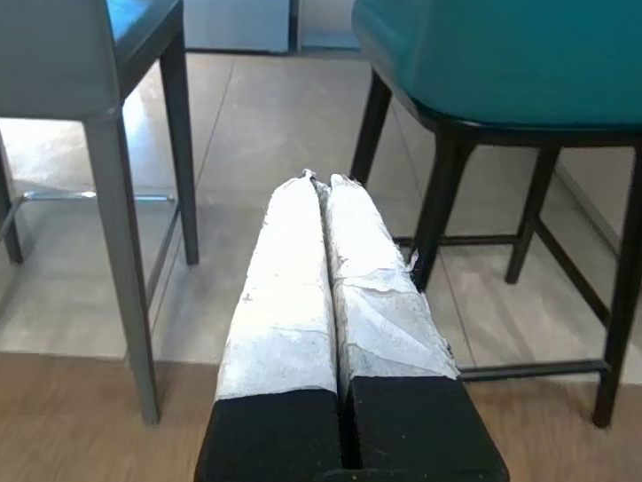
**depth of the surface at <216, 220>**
141.7 centimetres

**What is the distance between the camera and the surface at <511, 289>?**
128.7 centimetres

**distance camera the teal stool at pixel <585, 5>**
54.1 centimetres

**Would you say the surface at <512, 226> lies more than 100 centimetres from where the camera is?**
yep

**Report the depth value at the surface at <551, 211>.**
156.0 centimetres

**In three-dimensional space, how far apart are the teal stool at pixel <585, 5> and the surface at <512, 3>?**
6.6 centimetres

